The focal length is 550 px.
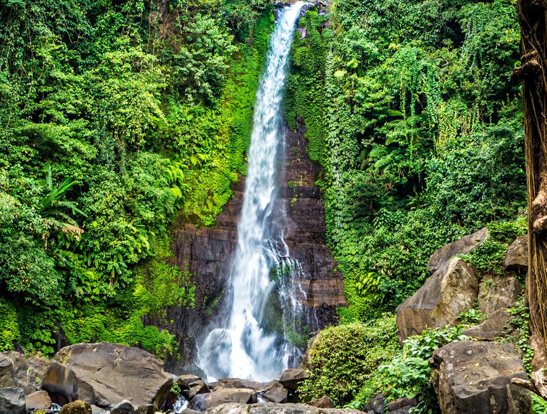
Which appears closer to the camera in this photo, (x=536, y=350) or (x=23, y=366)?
(x=536, y=350)

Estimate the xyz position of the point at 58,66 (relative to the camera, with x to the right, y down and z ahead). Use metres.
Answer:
(-6.66, -4.35, 17.07)

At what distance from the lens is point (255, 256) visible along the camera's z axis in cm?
1859

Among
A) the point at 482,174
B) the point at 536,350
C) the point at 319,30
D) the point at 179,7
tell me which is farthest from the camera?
the point at 319,30

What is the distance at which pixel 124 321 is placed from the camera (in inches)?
629

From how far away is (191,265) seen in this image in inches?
699

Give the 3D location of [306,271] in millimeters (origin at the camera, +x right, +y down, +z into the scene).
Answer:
(1106, 2197, 18445)

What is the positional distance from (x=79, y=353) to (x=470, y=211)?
34.4 ft

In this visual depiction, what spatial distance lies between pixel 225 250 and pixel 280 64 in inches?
372

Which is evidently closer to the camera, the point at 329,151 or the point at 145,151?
the point at 145,151

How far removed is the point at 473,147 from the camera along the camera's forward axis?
15585 mm

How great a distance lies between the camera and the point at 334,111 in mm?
21918

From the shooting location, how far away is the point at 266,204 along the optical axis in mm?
20164

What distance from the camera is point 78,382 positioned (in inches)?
443

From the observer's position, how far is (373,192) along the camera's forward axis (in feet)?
61.1

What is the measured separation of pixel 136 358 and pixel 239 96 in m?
12.7

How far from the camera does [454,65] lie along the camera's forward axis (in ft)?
58.2

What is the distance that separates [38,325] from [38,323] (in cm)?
4

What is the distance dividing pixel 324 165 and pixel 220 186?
14.0 ft

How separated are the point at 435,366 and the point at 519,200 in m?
7.40

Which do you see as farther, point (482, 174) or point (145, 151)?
point (145, 151)

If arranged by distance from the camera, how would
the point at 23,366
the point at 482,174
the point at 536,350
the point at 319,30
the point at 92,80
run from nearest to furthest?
the point at 536,350, the point at 23,366, the point at 482,174, the point at 92,80, the point at 319,30

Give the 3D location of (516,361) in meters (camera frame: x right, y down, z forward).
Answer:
(3.36, 2.13, 7.47)
